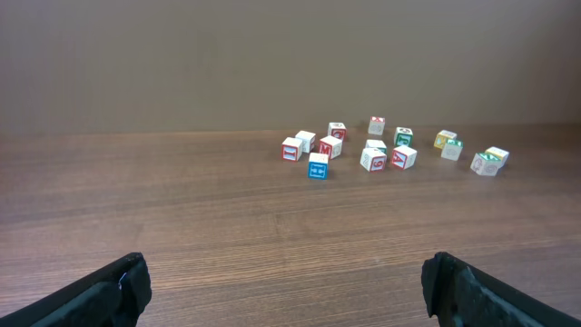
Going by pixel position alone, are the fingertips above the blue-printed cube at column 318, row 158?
no
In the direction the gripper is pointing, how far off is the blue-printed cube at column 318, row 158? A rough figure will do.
about 35 cm
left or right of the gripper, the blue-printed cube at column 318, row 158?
right
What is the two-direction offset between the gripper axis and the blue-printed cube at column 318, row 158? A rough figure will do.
right 4 cm, then down 13 cm
